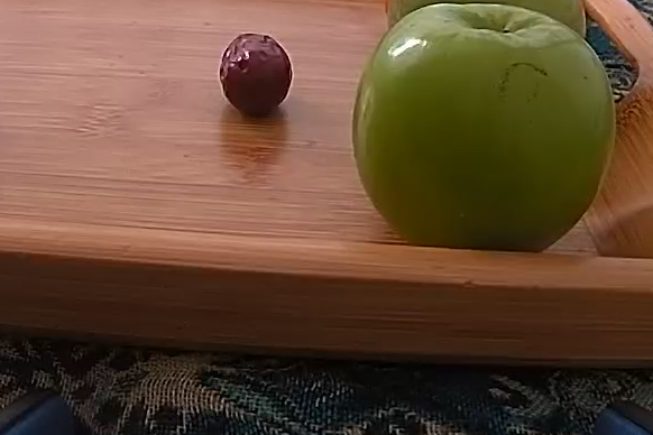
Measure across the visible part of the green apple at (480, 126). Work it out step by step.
Physical size: about 5.5 cm
Edge pixels: (353, 124), (614, 129)
Size in pixels = sqrt((614 - 353)^2 + (129 - 124)^2) = 261 px
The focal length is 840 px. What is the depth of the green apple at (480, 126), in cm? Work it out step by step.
Distance = focal length * physical size / size in pixels = 840 * 5.5 / 261 = 17.7 cm
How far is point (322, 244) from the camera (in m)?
0.16
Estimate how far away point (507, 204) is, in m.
0.17
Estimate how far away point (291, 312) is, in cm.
15.9
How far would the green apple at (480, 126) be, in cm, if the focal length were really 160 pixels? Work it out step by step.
Distance = focal length * physical size / size in pixels = 160 * 5.5 / 261 = 3.4 cm
